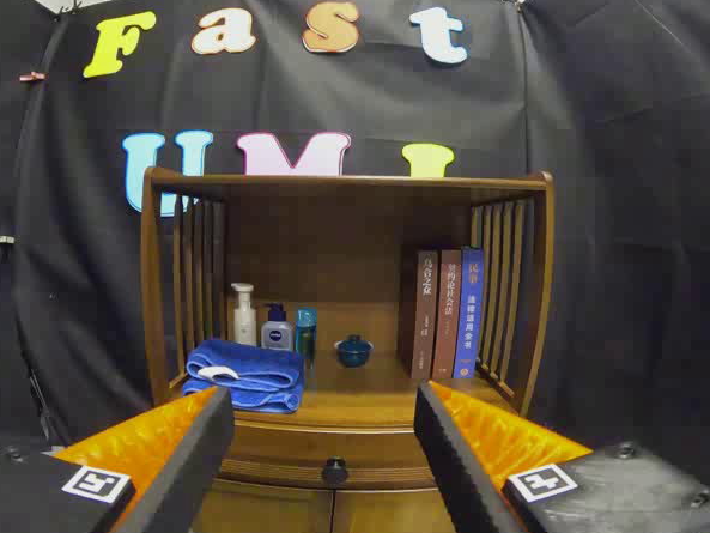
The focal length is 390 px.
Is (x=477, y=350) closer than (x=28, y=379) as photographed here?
Yes

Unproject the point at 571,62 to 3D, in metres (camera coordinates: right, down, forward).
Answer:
(0.733, -0.734, 0.973)

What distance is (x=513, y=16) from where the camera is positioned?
3.745 feet

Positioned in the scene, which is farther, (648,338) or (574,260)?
(574,260)

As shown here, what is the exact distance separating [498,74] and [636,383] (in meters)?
1.202

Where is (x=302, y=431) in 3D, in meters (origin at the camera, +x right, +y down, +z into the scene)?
(-0.068, 0.266, 0.500)

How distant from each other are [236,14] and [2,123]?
983 millimetres

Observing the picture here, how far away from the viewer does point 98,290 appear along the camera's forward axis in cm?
110.2

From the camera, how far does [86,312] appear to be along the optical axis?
110.5 cm

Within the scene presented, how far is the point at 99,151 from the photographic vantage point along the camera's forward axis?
1.068 m

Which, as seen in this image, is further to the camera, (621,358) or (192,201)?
(621,358)

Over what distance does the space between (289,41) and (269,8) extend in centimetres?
20.3

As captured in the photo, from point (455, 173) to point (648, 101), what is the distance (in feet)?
2.155

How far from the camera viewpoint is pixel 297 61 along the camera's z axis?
1118 millimetres

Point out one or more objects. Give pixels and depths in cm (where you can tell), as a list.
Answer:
- cabinet (341, 528)
- small pot (355, 350): 73.5 cm
- countertop (365, 406): 57.7 cm
- blue towel (246, 373): 55.8 cm

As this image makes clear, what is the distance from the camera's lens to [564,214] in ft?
3.551

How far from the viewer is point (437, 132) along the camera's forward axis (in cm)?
115.2

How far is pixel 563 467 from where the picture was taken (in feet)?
0.247
